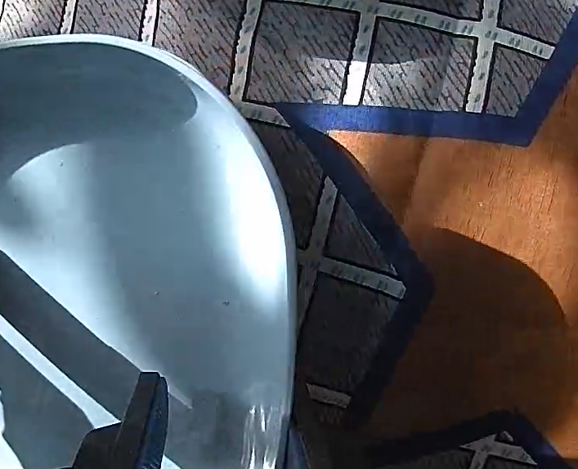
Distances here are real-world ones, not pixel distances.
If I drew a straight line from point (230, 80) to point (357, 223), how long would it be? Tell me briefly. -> Looks like 6.2 centimeters.
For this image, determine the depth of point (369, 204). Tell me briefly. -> Estimated at 15.3 centimeters.
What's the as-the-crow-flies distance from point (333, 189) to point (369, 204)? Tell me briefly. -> Best guess: 1.2 centimeters.
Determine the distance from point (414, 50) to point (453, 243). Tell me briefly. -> Around 5.9 centimeters.
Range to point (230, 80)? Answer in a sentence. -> Point (230, 80) sits about 16.0 centimeters away.
